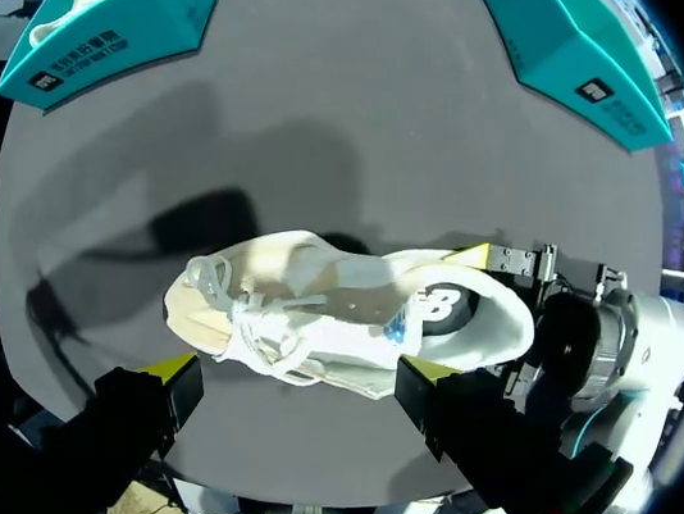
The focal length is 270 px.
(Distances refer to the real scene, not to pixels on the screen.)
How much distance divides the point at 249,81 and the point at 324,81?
0.264ft

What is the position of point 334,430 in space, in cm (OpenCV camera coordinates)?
(-0.3, 19.5, 26.2)

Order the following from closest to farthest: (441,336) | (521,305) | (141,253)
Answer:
(521,305) → (441,336) → (141,253)

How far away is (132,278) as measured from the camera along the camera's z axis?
23.8 centimetres

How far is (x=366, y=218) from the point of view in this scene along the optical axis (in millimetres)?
249

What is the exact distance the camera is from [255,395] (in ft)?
0.835

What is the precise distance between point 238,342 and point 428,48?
1.182 feet

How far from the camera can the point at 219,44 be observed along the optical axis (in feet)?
0.738

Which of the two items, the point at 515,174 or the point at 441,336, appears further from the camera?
the point at 515,174

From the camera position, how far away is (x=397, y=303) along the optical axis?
0.164m

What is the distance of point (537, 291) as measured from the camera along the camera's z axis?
7.43 inches

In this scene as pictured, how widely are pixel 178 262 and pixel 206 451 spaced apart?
0.255 m

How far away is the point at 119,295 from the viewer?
0.781 ft

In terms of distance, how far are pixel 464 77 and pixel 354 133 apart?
6.46 inches

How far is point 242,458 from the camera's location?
10.22 inches

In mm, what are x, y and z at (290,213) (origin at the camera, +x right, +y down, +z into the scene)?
(-47, -40, 245)

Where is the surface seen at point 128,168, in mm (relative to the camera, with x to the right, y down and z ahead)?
(-242, -106, 229)

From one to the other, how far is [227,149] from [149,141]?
0.347ft

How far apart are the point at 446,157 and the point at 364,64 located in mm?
131

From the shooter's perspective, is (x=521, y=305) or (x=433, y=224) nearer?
(x=521, y=305)

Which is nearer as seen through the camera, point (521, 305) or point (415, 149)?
point (521, 305)

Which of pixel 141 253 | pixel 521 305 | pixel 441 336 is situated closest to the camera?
pixel 521 305

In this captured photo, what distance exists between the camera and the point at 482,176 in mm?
253
